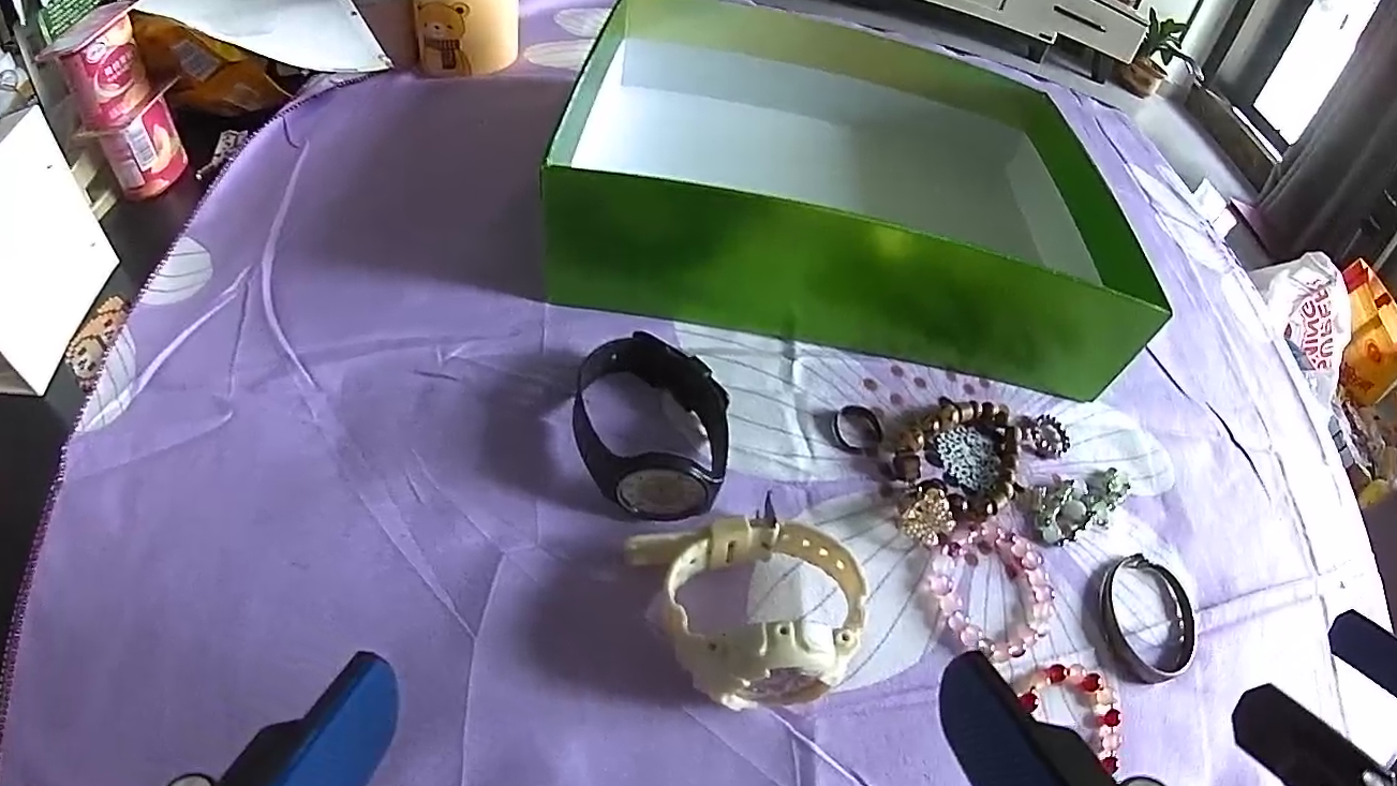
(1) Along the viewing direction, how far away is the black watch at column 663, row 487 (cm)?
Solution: 21.6
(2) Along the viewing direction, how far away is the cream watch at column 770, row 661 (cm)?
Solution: 17.3
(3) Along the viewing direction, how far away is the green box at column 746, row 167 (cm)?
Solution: 33.9
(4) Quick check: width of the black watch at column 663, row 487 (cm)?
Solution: 5.7
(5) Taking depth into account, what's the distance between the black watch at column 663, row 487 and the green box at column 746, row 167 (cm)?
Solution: 21.7
